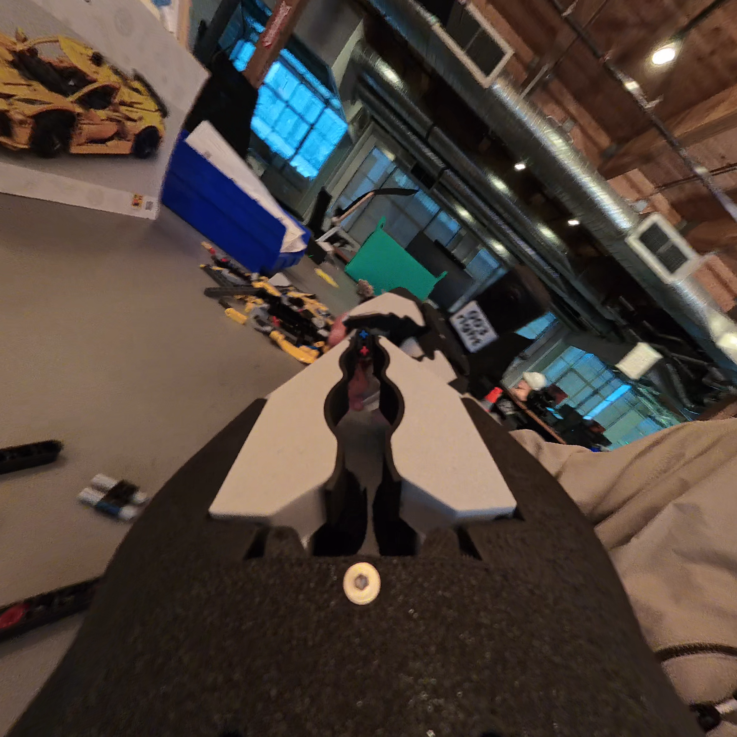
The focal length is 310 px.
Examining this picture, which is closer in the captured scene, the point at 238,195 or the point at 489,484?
the point at 489,484

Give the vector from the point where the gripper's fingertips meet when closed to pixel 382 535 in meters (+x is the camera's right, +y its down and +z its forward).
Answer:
(0.011, 0.145, 0.089)

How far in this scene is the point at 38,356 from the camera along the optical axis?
0.172 metres

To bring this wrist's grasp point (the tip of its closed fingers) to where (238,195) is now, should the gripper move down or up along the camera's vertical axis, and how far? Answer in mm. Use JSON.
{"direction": "up", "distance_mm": 258}

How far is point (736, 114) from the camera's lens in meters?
2.146

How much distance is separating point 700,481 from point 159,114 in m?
0.711

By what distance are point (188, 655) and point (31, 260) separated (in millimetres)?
304

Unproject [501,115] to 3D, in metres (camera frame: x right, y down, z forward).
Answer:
(1.316, -2.502, 3.060)

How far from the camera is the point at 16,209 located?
25.2 cm

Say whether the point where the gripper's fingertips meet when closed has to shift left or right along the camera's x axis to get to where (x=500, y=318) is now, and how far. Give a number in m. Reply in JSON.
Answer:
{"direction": "right", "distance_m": 0.112}

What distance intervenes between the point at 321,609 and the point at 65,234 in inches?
14.68

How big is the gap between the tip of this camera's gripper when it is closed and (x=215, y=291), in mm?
286

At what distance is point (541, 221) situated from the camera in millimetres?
4701

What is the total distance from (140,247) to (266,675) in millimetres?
422

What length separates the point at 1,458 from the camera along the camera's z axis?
12.4 centimetres

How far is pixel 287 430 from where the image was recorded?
0.083 meters

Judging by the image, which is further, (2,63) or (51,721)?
(2,63)

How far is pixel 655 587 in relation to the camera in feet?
0.931

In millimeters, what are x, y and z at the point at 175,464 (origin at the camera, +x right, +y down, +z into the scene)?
(-111, 55, 178)

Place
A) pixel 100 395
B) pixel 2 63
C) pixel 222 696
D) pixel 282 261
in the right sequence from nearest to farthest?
pixel 222 696 < pixel 100 395 < pixel 2 63 < pixel 282 261

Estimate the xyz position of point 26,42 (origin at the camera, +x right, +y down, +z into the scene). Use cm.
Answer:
(-24.0, -23.0, 21.7)

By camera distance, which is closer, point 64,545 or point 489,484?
point 489,484

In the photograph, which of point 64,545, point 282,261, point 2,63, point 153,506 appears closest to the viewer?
point 153,506

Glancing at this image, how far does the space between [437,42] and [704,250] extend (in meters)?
3.456

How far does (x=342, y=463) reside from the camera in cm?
7.6

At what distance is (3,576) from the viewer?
0.347ft

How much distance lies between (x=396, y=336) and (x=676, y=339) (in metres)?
5.961
